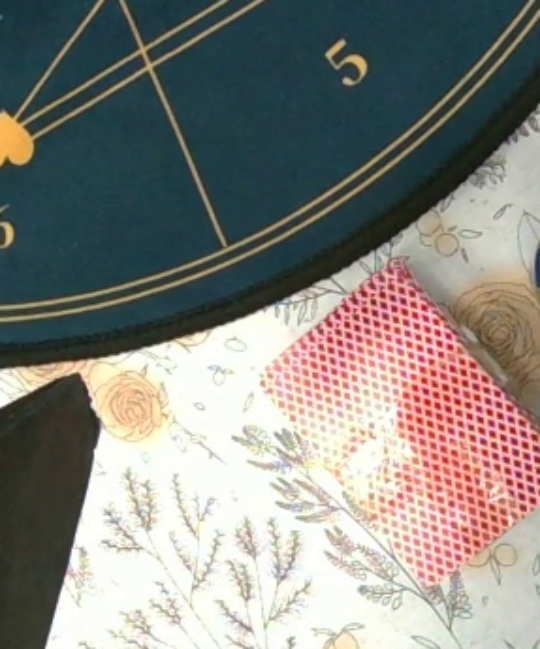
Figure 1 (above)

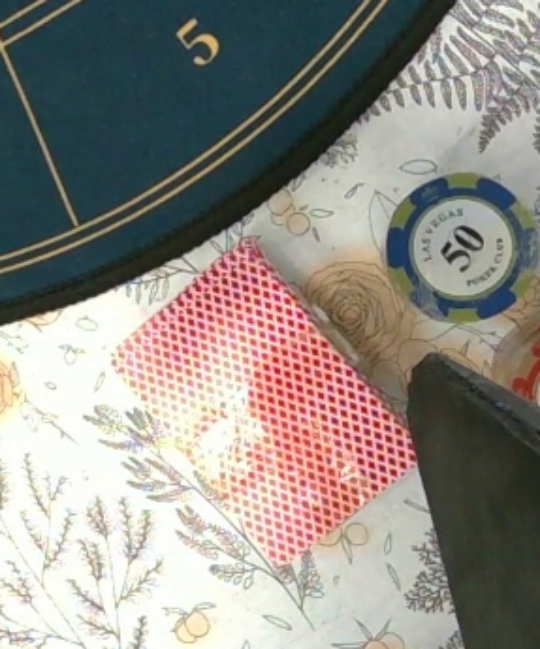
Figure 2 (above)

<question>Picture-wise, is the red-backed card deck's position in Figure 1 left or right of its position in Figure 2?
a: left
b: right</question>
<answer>b</answer>
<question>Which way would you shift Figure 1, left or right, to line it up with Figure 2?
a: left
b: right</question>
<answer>a</answer>
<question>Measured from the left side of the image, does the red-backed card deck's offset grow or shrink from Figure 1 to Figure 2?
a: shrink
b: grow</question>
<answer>a</answer>
